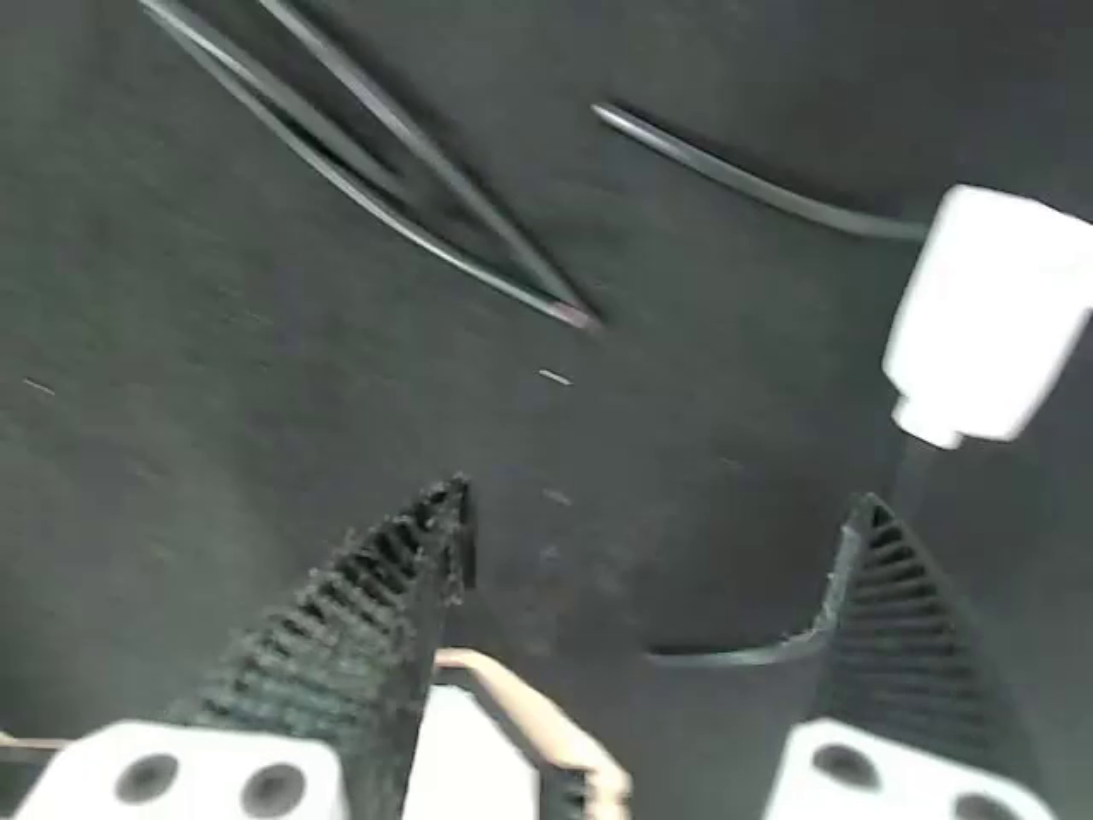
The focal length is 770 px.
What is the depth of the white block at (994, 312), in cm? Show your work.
Actual size ≈ 6.5 cm
Endpoints: (941, 446), (1038, 202)
Apparent size = √((1038 - 941)² + (446 - 202)²) = 263 px
Depth = focal length × actual size / apparent size = 770 × 6.5 / 263 = 19.0 cm
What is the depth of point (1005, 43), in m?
0.168
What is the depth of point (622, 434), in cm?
21.6
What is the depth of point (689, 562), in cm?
23.5
